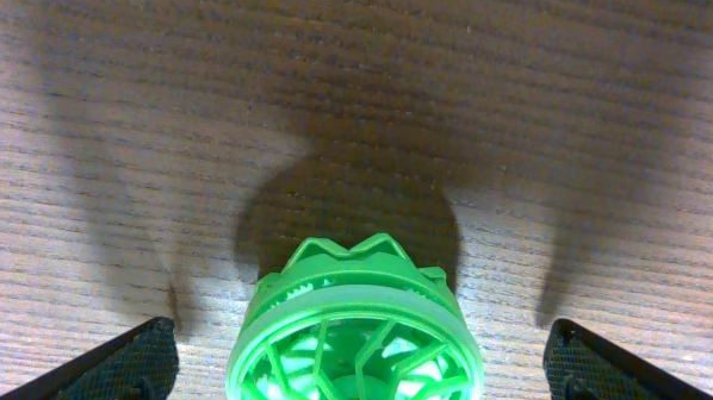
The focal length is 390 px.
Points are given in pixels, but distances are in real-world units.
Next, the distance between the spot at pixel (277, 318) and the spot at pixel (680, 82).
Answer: Roughly 8.9 cm
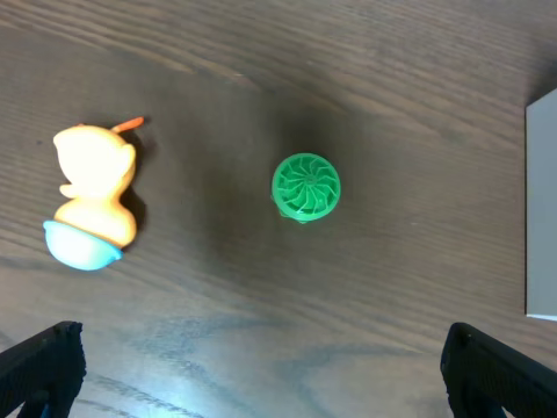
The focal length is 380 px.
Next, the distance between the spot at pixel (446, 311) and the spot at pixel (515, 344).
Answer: Roughly 6.1 cm
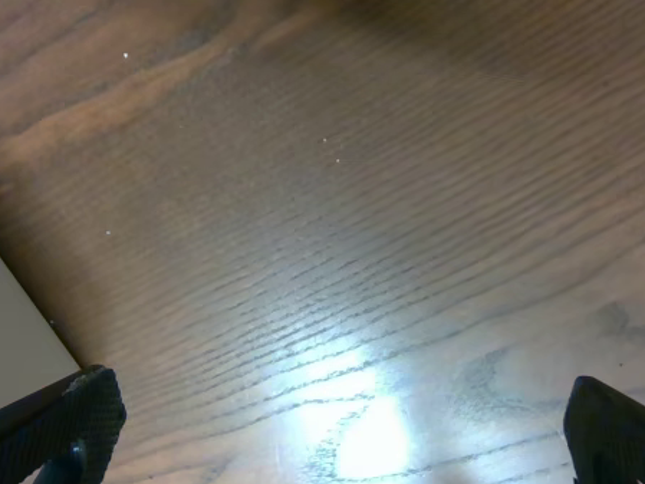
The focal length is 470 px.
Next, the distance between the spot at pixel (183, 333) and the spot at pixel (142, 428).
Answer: Roughly 6.4 cm
